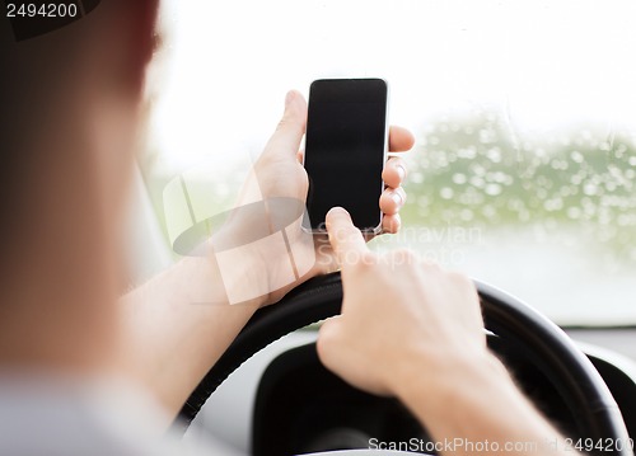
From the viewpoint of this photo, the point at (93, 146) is 58.9 cm away.
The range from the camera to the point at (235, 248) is 104.9 cm.
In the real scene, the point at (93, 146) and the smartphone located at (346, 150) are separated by 40.1 cm, point to point.
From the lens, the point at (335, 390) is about 113.1 cm away.
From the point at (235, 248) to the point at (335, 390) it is 17.7 cm.
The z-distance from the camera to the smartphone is 96.8 cm.
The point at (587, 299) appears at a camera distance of 110.4 cm.
